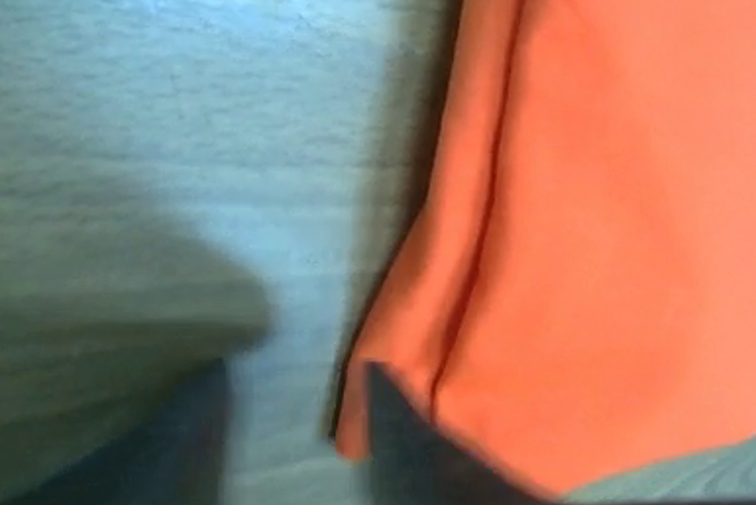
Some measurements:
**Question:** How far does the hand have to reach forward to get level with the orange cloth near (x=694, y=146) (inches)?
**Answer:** About 2.1 in.

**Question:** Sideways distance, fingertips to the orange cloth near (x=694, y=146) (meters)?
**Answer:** Right 0.091 m.

